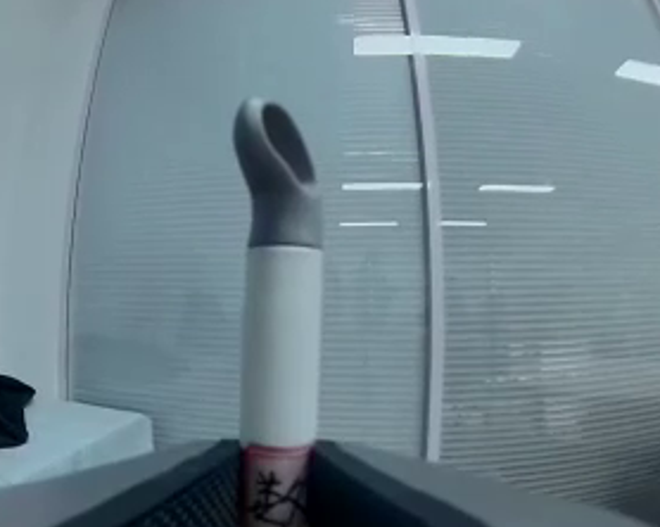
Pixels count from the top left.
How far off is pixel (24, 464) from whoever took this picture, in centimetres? 48.7 cm
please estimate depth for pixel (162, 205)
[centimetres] 96.2 cm
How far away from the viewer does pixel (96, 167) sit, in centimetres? 97.4 cm
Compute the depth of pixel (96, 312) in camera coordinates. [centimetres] 93.2 cm
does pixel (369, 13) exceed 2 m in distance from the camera no
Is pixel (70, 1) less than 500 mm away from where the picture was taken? no
